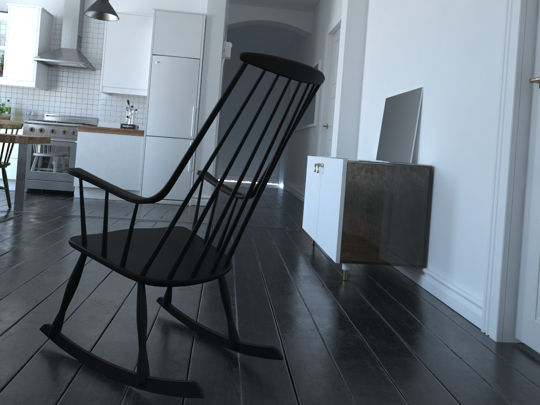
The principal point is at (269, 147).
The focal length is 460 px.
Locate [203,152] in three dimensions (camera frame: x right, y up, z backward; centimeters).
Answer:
(-83, -7, -579)

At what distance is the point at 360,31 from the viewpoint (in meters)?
4.47

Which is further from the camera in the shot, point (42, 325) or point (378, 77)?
point (378, 77)

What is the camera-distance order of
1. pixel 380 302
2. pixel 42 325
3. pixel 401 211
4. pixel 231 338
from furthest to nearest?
pixel 401 211, pixel 380 302, pixel 42 325, pixel 231 338

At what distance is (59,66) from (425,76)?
5.16 m

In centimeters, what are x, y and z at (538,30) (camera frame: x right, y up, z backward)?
(116, 50, -201)

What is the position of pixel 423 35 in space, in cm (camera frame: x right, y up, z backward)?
(103, 75, -310)

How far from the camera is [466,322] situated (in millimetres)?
2216

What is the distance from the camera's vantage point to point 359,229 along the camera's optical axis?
7402mm

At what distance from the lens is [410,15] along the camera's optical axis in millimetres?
3360

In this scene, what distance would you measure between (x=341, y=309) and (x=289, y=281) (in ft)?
1.58

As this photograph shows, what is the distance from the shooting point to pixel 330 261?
3.28 meters

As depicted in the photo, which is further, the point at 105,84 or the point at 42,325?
the point at 105,84

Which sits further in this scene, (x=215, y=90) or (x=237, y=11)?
(x=237, y=11)

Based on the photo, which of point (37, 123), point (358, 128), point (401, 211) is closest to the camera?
point (358, 128)

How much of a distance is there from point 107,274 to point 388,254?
6364 millimetres

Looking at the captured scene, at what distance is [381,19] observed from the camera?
159 inches

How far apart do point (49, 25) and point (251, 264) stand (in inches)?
195

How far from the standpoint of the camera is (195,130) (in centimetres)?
571

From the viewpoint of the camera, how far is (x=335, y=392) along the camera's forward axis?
57.8 inches

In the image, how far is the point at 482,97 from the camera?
7.61 ft

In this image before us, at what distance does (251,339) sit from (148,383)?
0.55 meters

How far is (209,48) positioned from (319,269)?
361 cm
